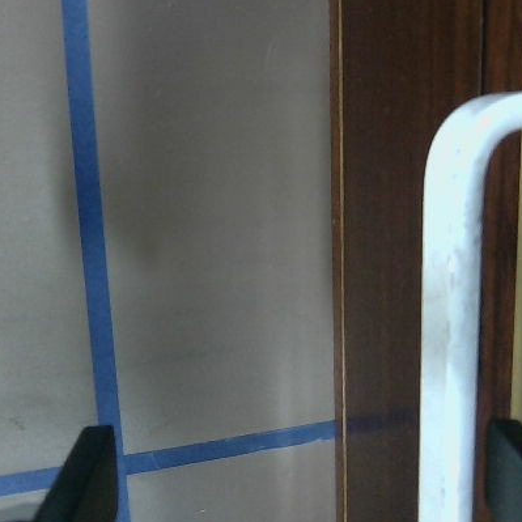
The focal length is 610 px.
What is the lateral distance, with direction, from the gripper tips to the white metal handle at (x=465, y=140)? right: 1.3 inches
